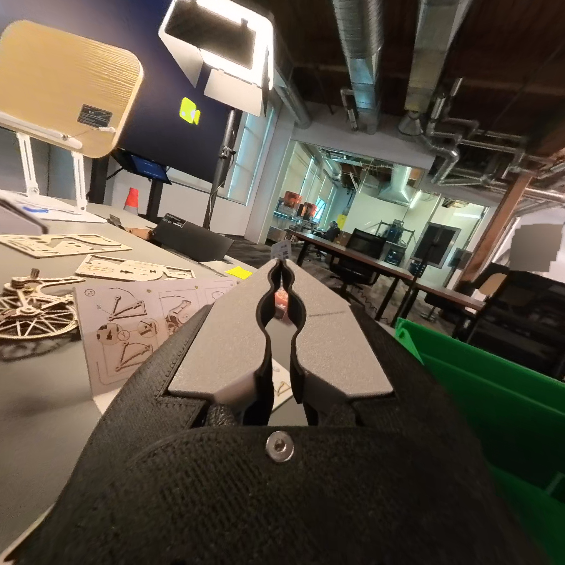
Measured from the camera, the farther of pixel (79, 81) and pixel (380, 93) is pixel (380, 93).
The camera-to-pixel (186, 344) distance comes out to 7.9cm.
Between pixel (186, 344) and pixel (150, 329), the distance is 16.2cm.
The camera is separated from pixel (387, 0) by 251.7cm.
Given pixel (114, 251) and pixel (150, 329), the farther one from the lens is pixel (114, 251).
